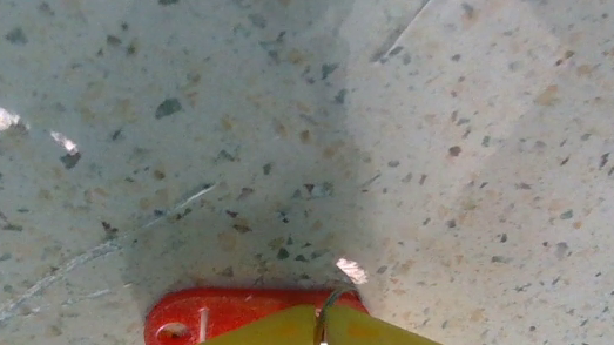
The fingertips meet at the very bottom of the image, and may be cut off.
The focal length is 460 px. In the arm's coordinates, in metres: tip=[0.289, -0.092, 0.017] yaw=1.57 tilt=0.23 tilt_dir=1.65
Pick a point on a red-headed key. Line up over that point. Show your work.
Red-headed key: at (214, 308)
Spot straight below the gripper: (311, 301)
Offset right in the picture ~ -0.021 m
Offset up in the picture ~ 0.004 m
Picture right, in the arm's axes = (cos(yaw), sin(yaw)) = (cos(1.57), sin(1.57)) = (0.001, 1.000)
Picture up, in the arm's axes = (-sin(yaw), cos(yaw)) = (-1.000, 0.001)
Move = offset right * picture right + offset up * picture up = -0.021 * (0.001, 1.000) + 0.004 * (-1.000, 0.001) = (-0.004, -0.021) m
Goal = tip + move = (0.289, -0.092) + (-0.004, -0.021) = (0.285, -0.113) m
Distance to move = sqrt((-0.004)**2 + (-0.021)**2) = 0.021 m
Lined up before the move (within 0.02 m)? 0.021 >= 0.02, so no
